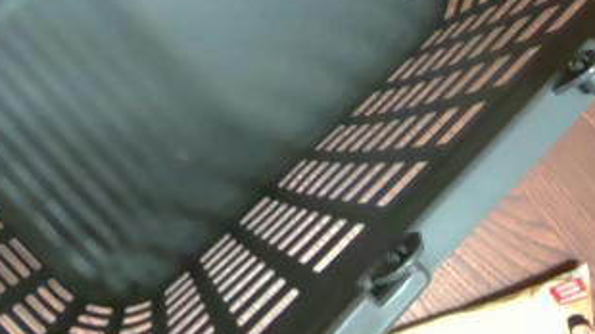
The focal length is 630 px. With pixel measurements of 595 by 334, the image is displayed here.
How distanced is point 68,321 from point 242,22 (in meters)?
0.24

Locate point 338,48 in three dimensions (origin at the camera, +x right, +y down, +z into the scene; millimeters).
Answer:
(31, -90, 469)

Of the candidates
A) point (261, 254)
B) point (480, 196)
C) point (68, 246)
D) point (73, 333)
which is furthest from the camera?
point (68, 246)

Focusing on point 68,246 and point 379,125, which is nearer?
point 379,125

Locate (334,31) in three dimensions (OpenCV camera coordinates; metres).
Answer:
(0.028, -0.103, 0.470)

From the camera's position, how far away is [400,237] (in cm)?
20.9

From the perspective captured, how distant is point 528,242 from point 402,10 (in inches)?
8.52

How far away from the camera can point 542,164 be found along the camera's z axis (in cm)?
52.3

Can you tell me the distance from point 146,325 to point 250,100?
0.17m

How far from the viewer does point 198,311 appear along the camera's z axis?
1.072 feet

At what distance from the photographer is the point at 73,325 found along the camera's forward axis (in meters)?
0.39

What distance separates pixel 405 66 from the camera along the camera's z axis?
44.3cm

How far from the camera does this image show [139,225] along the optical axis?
441mm

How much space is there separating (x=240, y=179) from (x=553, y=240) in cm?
26.7

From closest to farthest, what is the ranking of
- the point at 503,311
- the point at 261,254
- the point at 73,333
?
the point at 261,254 < the point at 73,333 < the point at 503,311

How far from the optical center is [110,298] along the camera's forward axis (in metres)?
0.44

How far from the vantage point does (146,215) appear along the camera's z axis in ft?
1.45

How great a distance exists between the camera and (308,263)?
0.839ft

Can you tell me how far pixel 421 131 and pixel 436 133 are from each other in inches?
0.81

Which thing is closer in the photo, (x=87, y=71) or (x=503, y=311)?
(x=87, y=71)

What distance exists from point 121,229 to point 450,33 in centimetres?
26.5

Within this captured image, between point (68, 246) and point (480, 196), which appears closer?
point (480, 196)

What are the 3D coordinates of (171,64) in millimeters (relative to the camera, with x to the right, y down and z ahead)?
(-92, -75, 448)
